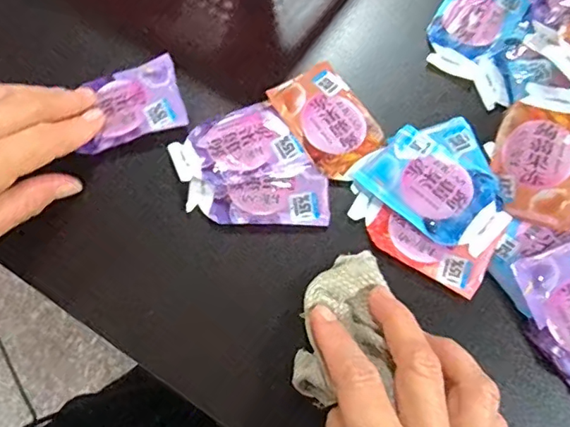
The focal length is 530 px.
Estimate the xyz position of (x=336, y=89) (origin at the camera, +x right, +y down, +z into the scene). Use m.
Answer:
(0.031, -0.074, 0.314)

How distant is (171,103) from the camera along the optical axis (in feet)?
1.013

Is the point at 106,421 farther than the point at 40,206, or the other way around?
the point at 106,421

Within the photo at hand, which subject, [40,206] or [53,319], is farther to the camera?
[53,319]

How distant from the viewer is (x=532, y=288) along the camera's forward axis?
0.270 m

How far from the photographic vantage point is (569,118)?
0.938 feet

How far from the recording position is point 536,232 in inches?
11.02

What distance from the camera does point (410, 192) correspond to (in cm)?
28.8

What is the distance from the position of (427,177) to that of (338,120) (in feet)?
0.201

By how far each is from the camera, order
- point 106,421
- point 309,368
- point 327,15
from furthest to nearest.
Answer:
point 106,421, point 327,15, point 309,368

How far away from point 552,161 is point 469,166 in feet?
0.139

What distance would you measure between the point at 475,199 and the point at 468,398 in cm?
10.4

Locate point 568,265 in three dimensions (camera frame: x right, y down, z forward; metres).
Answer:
(0.145, 0.027, 0.269)

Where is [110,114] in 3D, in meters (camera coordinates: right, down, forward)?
(-0.102, -0.058, 0.309)

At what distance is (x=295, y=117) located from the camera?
30.6cm

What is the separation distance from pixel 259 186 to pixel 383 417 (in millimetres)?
136

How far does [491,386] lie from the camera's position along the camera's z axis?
23.0cm

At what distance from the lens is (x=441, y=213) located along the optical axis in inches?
11.08

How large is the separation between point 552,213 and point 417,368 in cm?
11.9

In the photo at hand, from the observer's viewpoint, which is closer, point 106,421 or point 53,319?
point 106,421

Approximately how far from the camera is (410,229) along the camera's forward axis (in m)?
0.287

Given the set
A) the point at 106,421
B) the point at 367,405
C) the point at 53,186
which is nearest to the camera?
the point at 367,405

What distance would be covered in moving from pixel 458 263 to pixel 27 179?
231 millimetres
